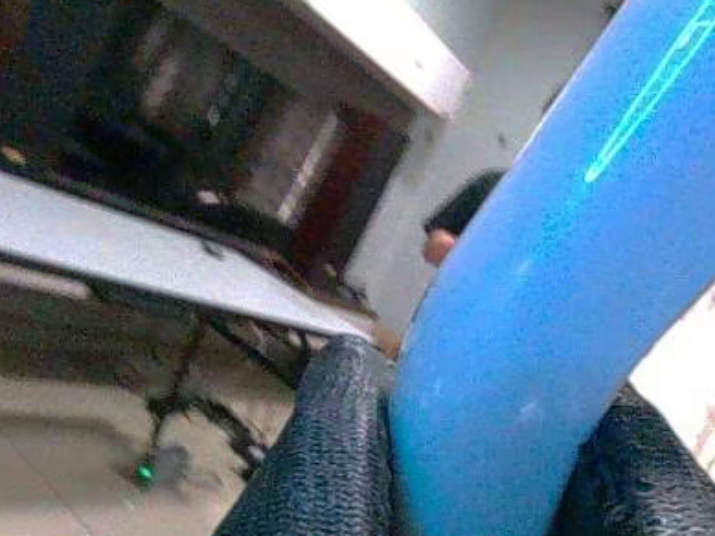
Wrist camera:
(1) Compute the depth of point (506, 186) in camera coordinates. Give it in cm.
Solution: 7.7
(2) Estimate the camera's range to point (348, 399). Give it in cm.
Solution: 8.0
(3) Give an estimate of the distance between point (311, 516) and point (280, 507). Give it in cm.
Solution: 0.4
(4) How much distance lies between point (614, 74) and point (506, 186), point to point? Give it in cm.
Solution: 1.5
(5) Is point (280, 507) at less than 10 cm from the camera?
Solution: Yes
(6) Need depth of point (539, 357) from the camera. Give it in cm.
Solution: 6.6
